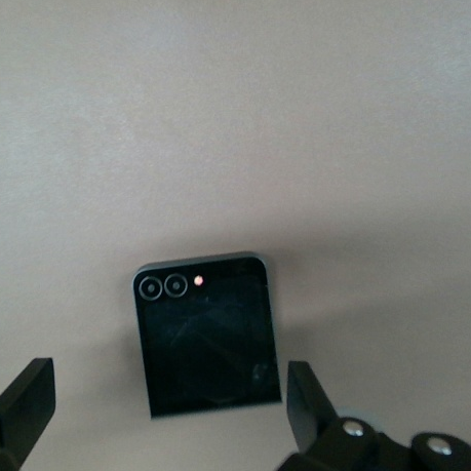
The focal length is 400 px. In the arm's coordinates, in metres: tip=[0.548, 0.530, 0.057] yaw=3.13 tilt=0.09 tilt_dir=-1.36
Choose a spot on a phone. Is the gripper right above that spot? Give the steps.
Phone: pixel (203, 307)
Spot straight below the gripper: (181, 334)
Offset right in the image ≈ 0.012 m
Offset up in the image ≈ 0.014 m
Image right, in the arm's axes = (cos(yaw), sin(yaw)) = (cos(3.13), sin(3.13)) = (-1.000, 0.012)
Image up, in the arm's axes = (-sin(yaw), cos(yaw)) = (-0.012, -1.000)
Move = offset right * image right + offset up * image up = 0.012 * (-1.000, 0.012) + 0.014 * (-0.012, -1.000) = (-0.012, -0.014) m
Target = tip + move = (0.548, 0.530) + (-0.012, -0.014) = (0.536, 0.516) m
Length of the move = sqrt((-0.012)^2 + (-0.014)^2) = 0.018 m
Lined up (within 0.02 m)? 0.018 < 0.02, so yes
